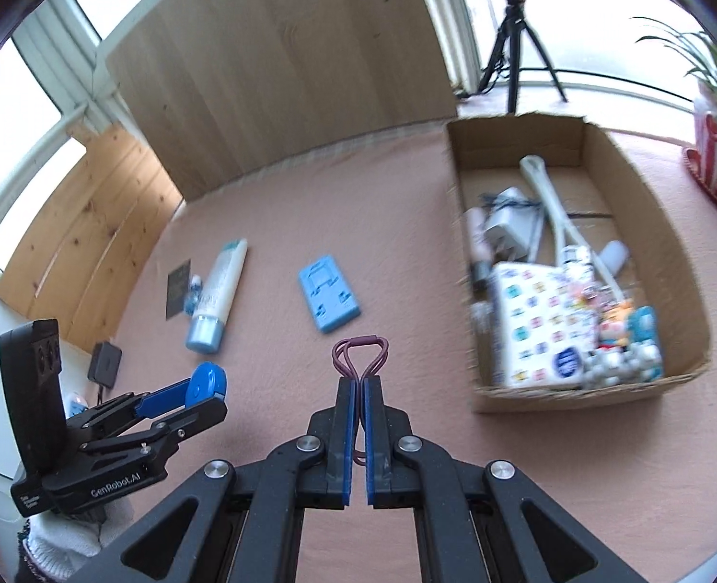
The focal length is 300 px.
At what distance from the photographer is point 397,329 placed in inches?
8.79

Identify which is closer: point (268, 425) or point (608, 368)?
point (608, 368)

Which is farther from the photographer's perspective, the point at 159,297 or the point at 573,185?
the point at 159,297

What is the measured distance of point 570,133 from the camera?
20.9 cm

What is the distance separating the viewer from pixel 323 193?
354 millimetres

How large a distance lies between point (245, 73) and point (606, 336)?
0.536m

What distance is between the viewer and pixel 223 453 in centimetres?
21.3

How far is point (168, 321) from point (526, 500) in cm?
41.6

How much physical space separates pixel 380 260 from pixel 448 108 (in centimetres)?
28.1

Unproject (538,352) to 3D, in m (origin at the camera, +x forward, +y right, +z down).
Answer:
(0.137, 0.098, 0.032)

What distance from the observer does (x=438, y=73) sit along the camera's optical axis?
32.0 cm

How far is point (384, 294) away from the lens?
0.244 m

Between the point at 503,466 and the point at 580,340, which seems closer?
the point at 503,466

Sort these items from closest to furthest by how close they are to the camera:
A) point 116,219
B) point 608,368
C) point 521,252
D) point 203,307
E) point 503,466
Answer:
point 503,466
point 608,368
point 521,252
point 203,307
point 116,219

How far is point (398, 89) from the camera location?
351 millimetres

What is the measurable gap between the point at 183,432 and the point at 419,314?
0.189 m

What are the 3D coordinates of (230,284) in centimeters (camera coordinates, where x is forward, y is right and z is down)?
(30.6, -14.1, -0.9)

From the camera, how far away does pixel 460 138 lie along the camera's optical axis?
25.5 centimetres

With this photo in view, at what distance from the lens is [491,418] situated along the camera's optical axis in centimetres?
16.4

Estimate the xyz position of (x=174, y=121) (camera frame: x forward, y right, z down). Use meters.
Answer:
(0.402, -0.339, -0.322)

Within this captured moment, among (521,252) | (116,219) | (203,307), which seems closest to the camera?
(521,252)

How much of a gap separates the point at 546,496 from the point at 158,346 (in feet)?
1.365

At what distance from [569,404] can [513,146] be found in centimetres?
24.3
